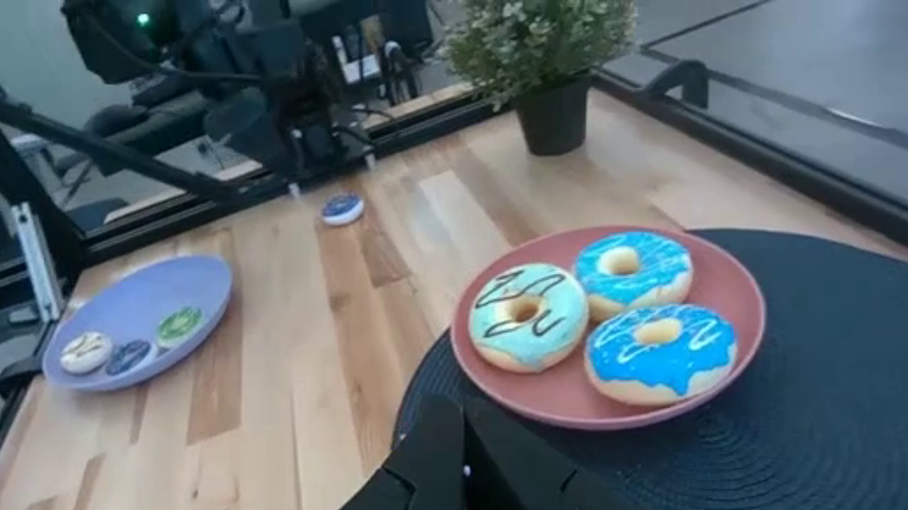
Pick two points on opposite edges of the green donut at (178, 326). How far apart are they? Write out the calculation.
True span ≈ 4.7 cm
Opposite edges: (159, 340), (200, 310)
Span in pixels = √((200 − 159)² + (340 − 310)²) = 51 px
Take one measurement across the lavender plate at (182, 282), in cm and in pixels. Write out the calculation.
True span ≈ 19.1 cm
Opposite edges: (47, 379), (231, 274)
Span in pixels = √((231 − 47)² + (379 − 274)²) = 212 px
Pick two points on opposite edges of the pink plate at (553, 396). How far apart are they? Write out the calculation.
True span ≈ 18.8 cm
Opposite edges: (451, 327), (764, 327)
Span in pixels = 764 − 451 = 313 px
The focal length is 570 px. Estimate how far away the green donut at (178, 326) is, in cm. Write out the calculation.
Distance = focal length × true span ÷ span in pixels = 570 × 4.7 ÷ 51 = 52.5 cm
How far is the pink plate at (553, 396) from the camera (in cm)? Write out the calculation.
Distance = focal length × true span ÷ span in pixels = 570 × 18.8 ÷ 313 = 34.2 cm
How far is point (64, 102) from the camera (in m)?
3.465
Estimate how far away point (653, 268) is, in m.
0.390
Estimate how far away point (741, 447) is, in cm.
30.4
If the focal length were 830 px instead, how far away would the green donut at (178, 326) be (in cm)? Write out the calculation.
Distance = focal length × true span ÷ span in pixels = 830 × 4.7 ÷ 51 = 76.5 cm
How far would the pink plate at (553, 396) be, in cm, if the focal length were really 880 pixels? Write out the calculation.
Distance = focal length × true span ÷ span in pixels = 880 × 18.8 ÷ 313 = 52.9 cm
